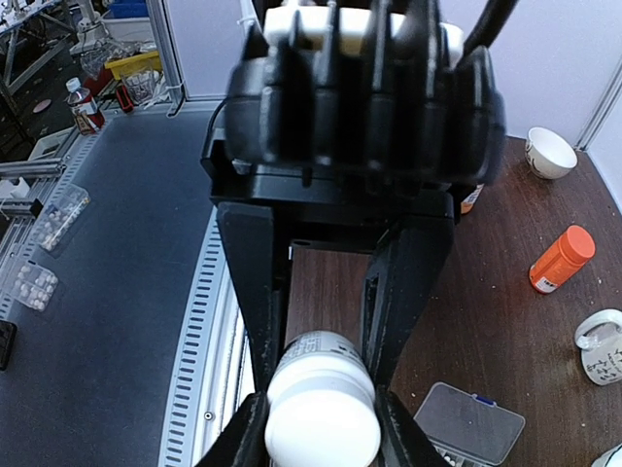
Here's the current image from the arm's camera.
**How far does the point at (225, 208) lie from the point of view of this shot?**
10.2 centimetres

**camera to the point at (177, 181) distance pls**
52.1 centimetres

**depth from camera for the point at (338, 363)**
8.8 centimetres

